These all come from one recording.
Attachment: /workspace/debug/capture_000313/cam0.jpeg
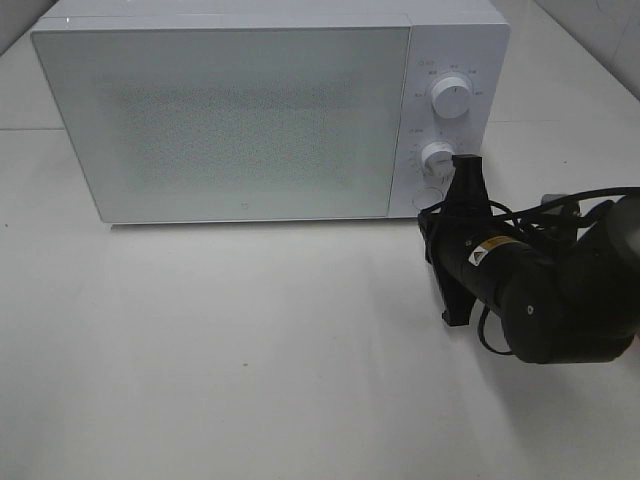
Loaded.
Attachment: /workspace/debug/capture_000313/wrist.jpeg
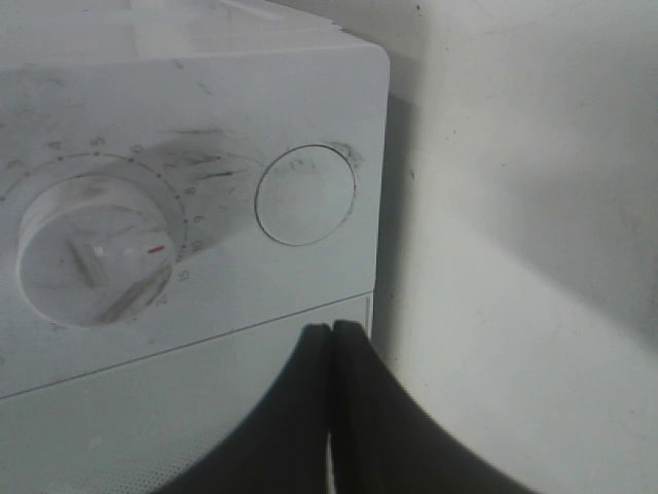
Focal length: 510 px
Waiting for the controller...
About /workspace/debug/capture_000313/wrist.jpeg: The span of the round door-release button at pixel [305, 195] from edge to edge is 1.4 inches.
